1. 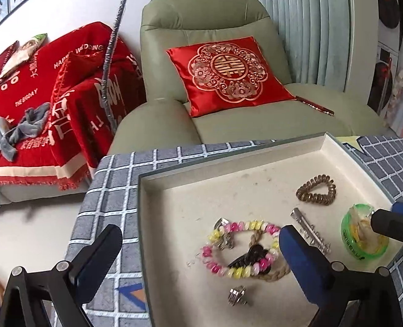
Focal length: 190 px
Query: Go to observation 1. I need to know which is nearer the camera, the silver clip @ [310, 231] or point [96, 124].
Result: It looks like the silver clip @ [310, 231] is nearer.
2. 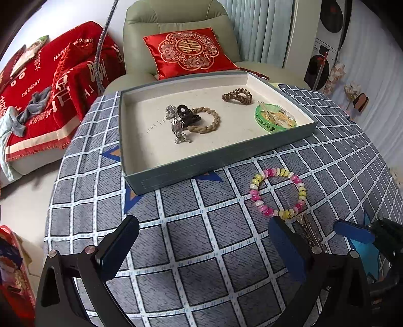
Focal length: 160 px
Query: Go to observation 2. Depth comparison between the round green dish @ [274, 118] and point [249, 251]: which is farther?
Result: That would be the round green dish @ [274, 118].
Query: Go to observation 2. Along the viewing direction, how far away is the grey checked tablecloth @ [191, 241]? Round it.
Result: It's 0.13m away.
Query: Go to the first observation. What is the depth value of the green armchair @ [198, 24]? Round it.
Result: 0.75m or so.
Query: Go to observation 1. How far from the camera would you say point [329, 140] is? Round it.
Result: The depth is 0.25m.
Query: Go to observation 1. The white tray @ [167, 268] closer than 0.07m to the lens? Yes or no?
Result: No.
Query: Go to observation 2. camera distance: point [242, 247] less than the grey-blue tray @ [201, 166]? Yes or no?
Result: Yes.
